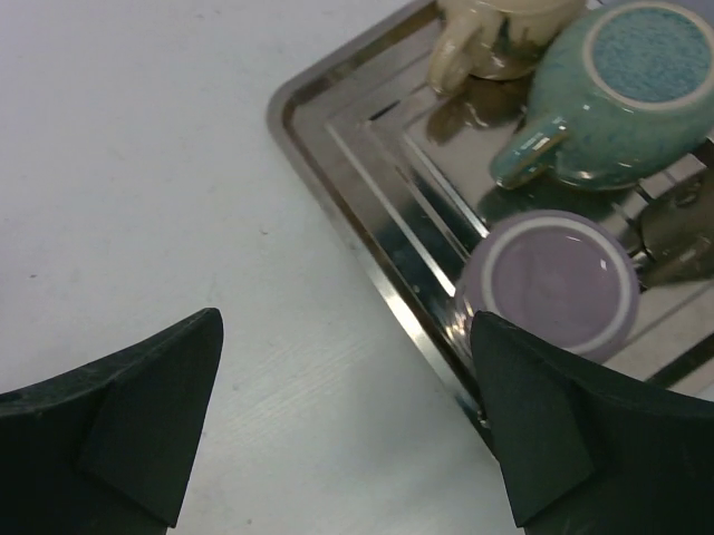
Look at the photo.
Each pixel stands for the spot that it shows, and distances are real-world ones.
**Quick check: how far is the point at x=148, y=478 from the point at x=589, y=56? Tell me briefly.**
The distance is about 28.5 centimetres.

**Less than 10 centimetres between the lens and the point at x=444, y=368? True or false?**
False.

**How far is the point at x=580, y=66 from me, looking through this camera? Tell me briefly.**
Around 24.5 centimetres.

**Can you tell if the point at x=517, y=171 is closer to the camera than the point at x=35, y=103? True or false?**
True.

